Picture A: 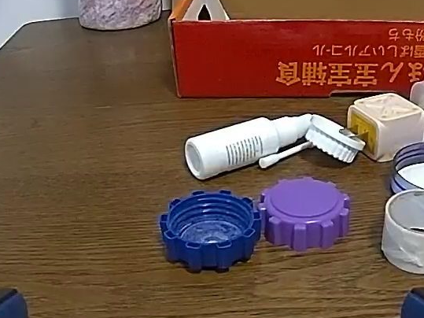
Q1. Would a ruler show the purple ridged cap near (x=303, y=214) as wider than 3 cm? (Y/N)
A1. Y

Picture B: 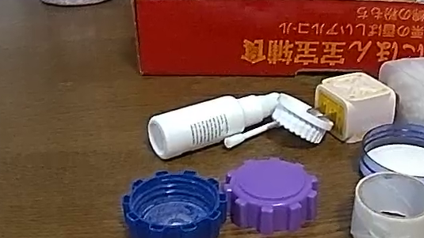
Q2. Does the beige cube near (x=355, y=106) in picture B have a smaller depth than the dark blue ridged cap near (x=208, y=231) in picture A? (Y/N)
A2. N

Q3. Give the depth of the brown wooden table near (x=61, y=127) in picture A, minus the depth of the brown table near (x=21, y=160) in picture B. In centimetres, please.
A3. 8.6 cm

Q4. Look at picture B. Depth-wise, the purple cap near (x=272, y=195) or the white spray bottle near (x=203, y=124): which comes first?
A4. The purple cap

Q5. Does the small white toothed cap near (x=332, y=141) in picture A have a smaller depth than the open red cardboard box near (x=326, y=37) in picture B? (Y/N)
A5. Y

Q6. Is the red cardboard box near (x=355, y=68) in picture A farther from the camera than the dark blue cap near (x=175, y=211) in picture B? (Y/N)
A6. Y

